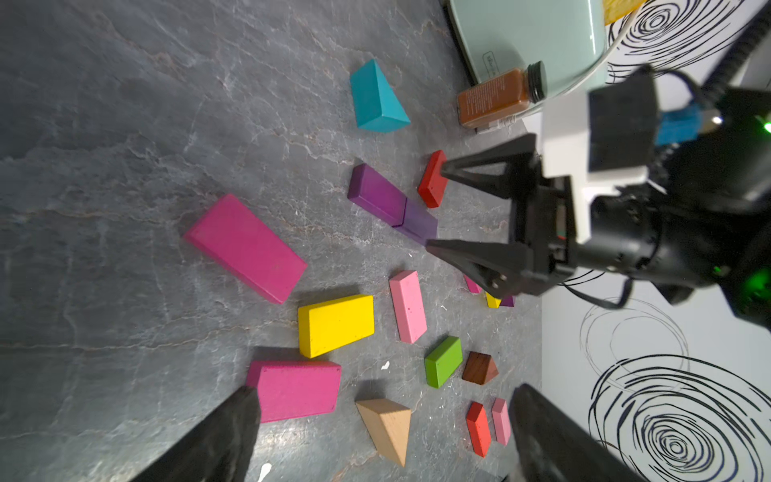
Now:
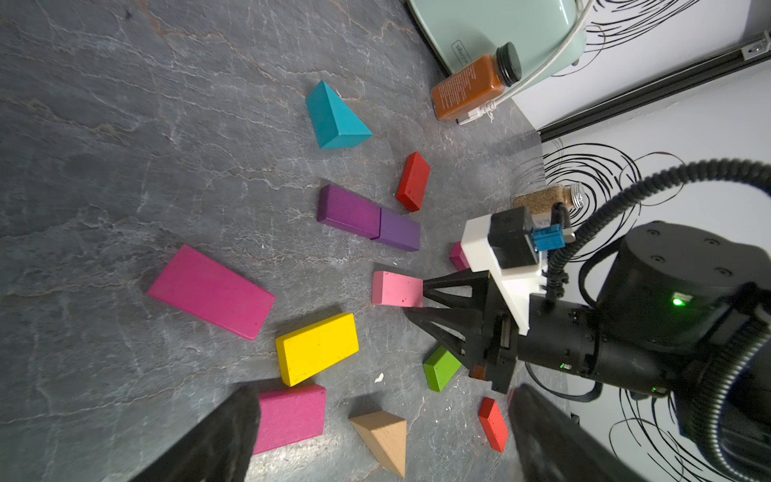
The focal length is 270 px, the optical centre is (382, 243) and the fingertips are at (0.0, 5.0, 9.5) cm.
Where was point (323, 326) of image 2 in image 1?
[345, 302]
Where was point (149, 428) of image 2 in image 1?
[170, 378]
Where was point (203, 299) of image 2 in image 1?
[240, 252]
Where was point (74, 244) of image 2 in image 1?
[119, 170]
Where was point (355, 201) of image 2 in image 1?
[385, 185]
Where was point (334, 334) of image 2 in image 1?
[353, 312]
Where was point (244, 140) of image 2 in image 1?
[291, 102]
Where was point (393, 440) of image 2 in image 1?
[398, 427]
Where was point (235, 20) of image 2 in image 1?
out of view
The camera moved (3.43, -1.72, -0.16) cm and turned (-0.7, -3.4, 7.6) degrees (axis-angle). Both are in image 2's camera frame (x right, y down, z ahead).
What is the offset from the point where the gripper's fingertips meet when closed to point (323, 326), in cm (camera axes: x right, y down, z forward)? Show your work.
Match in image 1: (345, 302)
Lens distortion: small
With the camera's turn undone = (345, 302) rotated by (0.7, 3.4, -7.6) degrees = (369, 302)
Disparity in x = 369 - 323 = 46 px
Pixels from centre = 369 - 382 = -13 px
Depth = (focal length × move right - pixels from centre × move ahead) / disparity = (270 × 3.43 - (-13) × (-0.16)) / 46 = (926.1 - 2.08) / 46 = 924.02 / 46 = 20.1 cm
Right of the camera ≈ -4.4 cm
Down from the camera ≈ 5.8 cm
Offset = (right, down, depth) - fingertips = (-4.4, 5.8, 20.1) - (0.0, 5.0, 9.5) = (-4.4, 0.8, 10.6) cm
Between the fingers? no
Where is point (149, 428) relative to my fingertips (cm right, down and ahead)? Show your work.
Match in image 1: (170, 378)
Lens distortion: small
With the camera's turn undone = (170, 378) rotated by (0.7, 3.4, -7.6) degrees = (214, 393)
Disparity in x = 214 - 149 = 65 px
Pixels from centre = 214 - 382 = -168 px
Depth = (focal length × move right - pixels from centre × move ahead) / disparity = (270 × 3.43 - (-168) × (-0.16)) / 65 = (926.1 - 26.88) / 65 = 899.22 / 65 = 13.8 cm
Right of the camera ≈ -11.9 cm
Down from the camera ≈ 8.9 cm
Offset = (right, down, depth) - fingertips = (-11.9, 8.9, 13.8) - (0.0, 5.0, 9.5) = (-11.9, 3.9, 4.3) cm
Between the fingers? no
